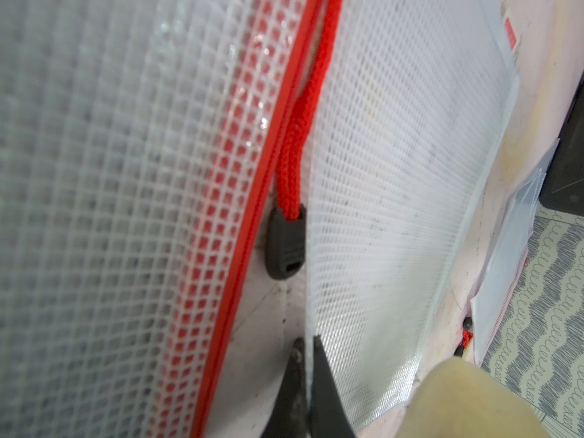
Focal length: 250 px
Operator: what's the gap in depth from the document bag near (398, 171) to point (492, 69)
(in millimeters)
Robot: approximately 29mm
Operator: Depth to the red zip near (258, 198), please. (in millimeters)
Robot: approximately 61mm
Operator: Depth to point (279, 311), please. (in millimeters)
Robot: approximately 82mm
